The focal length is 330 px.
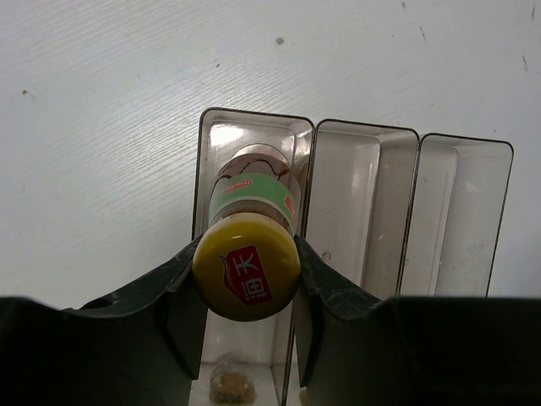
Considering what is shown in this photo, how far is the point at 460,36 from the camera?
292 millimetres

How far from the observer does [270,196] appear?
135mm

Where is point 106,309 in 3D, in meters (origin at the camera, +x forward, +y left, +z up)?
(0.069, 0.033, -0.021)

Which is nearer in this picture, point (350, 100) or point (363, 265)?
point (350, 100)

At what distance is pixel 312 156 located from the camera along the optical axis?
0.234 m

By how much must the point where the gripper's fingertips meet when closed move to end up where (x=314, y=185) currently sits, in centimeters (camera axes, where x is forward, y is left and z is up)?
(14.5, -5.0, 3.5)

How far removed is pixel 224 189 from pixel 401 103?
0.221m

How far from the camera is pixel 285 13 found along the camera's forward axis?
27.2 cm

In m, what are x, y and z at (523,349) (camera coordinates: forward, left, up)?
(0.030, -0.024, -0.013)

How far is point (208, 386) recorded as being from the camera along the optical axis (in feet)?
0.897

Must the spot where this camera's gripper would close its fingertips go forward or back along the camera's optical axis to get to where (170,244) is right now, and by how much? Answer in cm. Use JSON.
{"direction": "forward", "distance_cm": 13.7}

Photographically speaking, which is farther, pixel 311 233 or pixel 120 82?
pixel 311 233

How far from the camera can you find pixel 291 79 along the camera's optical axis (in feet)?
0.918

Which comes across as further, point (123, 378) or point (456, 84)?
point (456, 84)

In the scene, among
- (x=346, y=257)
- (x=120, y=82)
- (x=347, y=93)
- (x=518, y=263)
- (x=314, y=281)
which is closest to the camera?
(x=314, y=281)

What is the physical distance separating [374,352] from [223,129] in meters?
0.253

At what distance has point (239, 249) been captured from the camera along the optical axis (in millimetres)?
101

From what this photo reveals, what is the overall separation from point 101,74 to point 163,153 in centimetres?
7.7

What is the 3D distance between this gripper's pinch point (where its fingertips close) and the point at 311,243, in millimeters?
161

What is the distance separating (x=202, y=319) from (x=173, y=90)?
0.209 meters

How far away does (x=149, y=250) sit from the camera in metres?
0.285

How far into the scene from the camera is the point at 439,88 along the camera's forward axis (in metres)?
0.296

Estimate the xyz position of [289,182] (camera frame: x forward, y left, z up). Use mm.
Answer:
(165, -13, 12)

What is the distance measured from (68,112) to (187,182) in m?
0.107

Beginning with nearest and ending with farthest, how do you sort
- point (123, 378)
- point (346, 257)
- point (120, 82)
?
point (123, 378), point (120, 82), point (346, 257)

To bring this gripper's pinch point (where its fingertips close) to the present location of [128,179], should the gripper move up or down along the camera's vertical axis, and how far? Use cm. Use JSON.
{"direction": "up", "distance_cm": 3.9}

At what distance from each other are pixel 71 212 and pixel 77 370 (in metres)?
0.263
